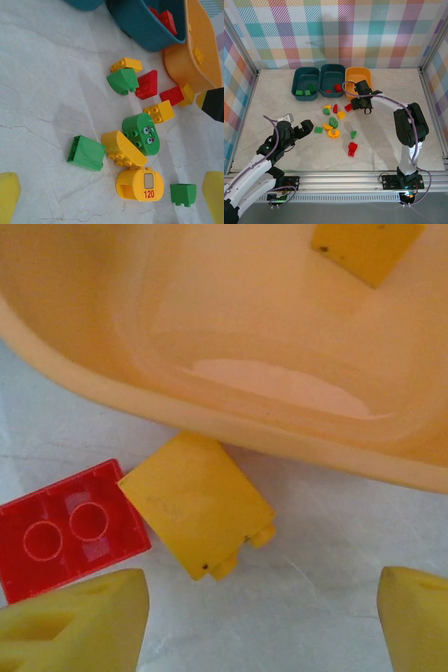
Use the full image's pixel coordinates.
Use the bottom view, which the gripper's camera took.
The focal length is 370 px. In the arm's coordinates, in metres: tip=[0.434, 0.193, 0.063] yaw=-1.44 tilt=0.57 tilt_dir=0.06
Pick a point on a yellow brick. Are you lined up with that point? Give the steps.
Yellow brick: pixel (197, 504)
Going straight down, the gripper lands at: (256, 554)
Gap right in the picture: about -0.018 m
Gap up in the picture: about 0.021 m
Picture right, in the arm's axes = (cos(yaw), sin(yaw)) = (cos(-1.44), sin(-1.44)) = (0.130, -0.991)
Picture up, in the arm's axes = (-sin(yaw), cos(yaw)) = (0.991, 0.130)
Move = gap right * picture right + gap up * picture up = -0.018 * (0.130, -0.991) + 0.021 * (0.991, 0.130) = (0.018, 0.021) m
New position = tip + move = (0.434, 0.193) + (0.018, 0.021) = (0.452, 0.214) m
Length of the move = sqrt(0.018^2 + 0.021^2) = 0.028 m
Lined up (within 0.02 m)? 0.028 >= 0.02, so no
